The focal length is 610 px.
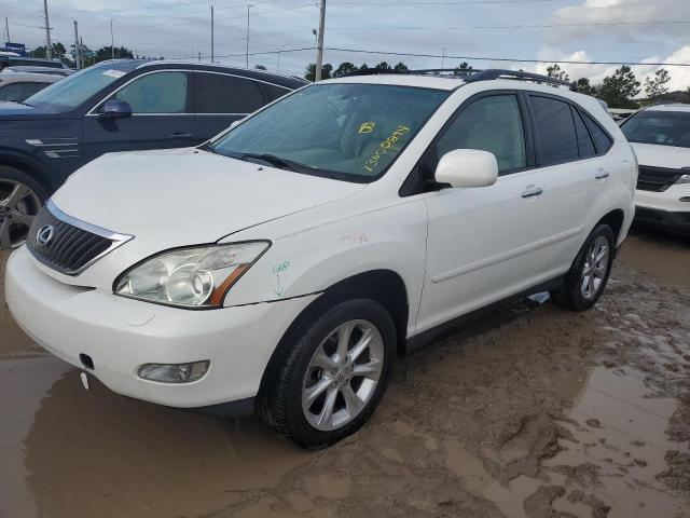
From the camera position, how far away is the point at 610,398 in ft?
11.8

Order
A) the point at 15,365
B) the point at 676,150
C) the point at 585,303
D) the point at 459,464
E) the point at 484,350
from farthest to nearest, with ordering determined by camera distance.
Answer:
the point at 676,150 > the point at 585,303 > the point at 484,350 > the point at 15,365 > the point at 459,464

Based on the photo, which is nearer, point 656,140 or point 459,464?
point 459,464

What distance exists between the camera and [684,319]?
5.07m

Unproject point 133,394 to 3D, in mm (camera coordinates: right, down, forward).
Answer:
(-809, 517, 2322)

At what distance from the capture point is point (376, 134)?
3.28 meters

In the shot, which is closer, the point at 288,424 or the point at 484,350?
the point at 288,424

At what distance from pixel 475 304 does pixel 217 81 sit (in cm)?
408

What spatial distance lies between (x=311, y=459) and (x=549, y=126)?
2715mm

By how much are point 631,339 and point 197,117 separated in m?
4.48

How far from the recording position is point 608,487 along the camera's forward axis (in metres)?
2.73

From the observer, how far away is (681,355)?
4297 mm

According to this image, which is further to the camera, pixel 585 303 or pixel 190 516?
pixel 585 303

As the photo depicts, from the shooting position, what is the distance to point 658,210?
7684mm

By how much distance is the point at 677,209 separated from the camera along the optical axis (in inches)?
298

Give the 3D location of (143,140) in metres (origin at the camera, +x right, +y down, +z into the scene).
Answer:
(-1.92, -1.13, 5.82)

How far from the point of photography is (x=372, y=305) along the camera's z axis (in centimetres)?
278

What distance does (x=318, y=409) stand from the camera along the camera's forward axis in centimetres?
283

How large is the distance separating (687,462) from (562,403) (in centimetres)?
68

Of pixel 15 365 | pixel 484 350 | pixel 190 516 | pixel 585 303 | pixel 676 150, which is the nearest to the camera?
pixel 190 516

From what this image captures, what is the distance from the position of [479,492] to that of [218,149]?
2395 mm

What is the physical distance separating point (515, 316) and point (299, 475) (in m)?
2.63

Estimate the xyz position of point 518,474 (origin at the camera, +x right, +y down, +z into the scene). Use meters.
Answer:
(0.79, 0.98, 2.77)
